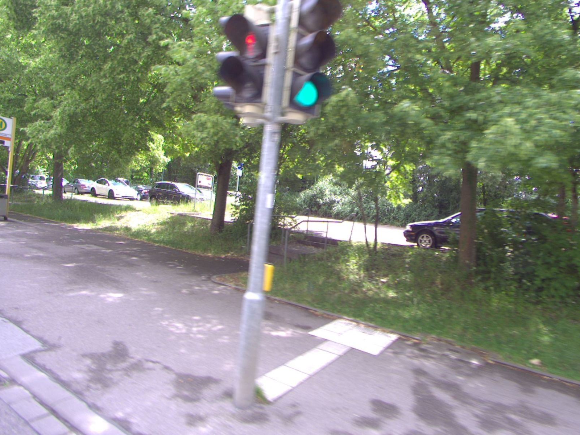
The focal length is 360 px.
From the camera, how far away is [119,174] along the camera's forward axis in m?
16.2

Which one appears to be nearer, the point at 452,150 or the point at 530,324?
the point at 452,150

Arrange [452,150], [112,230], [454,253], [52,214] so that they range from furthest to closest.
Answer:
[52,214] → [112,230] → [454,253] → [452,150]

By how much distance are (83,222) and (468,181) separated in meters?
13.6

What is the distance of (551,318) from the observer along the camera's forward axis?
18.8ft

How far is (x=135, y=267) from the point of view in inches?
284

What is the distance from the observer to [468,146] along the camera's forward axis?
413 cm

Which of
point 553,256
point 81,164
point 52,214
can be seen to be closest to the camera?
point 553,256

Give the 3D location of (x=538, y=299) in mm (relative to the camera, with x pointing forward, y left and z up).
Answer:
(6303, -4597, -1470)

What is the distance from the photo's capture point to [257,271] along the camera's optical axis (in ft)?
26.2

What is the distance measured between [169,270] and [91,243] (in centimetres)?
389

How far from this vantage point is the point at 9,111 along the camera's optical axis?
1481cm

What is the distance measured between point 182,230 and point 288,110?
11.5 meters

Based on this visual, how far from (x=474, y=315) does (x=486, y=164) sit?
323cm

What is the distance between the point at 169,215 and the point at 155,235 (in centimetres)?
405

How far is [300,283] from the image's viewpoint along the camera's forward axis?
7136mm

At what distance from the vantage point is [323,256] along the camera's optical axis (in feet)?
31.5

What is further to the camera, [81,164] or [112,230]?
[81,164]

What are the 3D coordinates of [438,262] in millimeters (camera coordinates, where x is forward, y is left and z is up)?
(8757, -3738, -1094)

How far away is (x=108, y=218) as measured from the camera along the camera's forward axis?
51.8ft

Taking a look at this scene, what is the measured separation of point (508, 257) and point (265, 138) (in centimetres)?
705

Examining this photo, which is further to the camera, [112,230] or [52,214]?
[52,214]

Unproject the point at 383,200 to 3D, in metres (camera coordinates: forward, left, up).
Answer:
(5.38, -1.43, 0.25)
